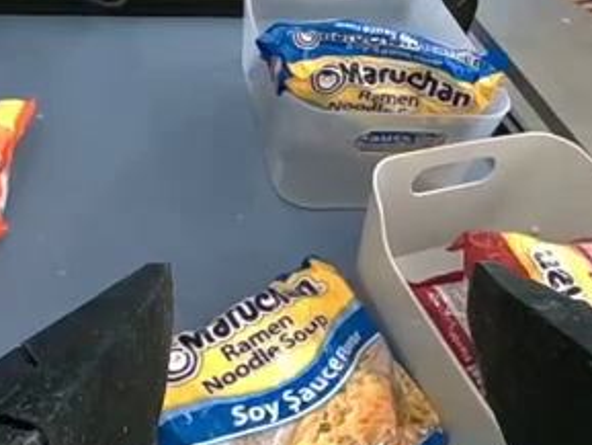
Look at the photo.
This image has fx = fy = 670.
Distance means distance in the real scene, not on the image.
How distant is the spot at pixel (1, 42) from the spot at pixel (433, 308)?
Answer:
36.5 cm
Checking: how far is the spot at pixel (386, 167) from my camera right now?
Answer:
33.2 cm
Q: distance between the spot at pixel (386, 167) and the spot at pixel (558, 64)?
Answer:
208.6 cm
In this picture, how far from the camera is the spot at pixel (1, 42)?
Answer:
48.3 cm
How distant is the spot at pixel (199, 132) from the spot at pixel (556, 27)?
Answer:
225.1 cm
Please report how much more distance separates the camera from the spot at pixel (558, 64) than from the spot at pixel (113, 117).
Answer:
174.6 cm
Who's farther from the camera here, the spot at pixel (433, 308) or the spot at pixel (199, 132)?
Answer:
The spot at pixel (199, 132)
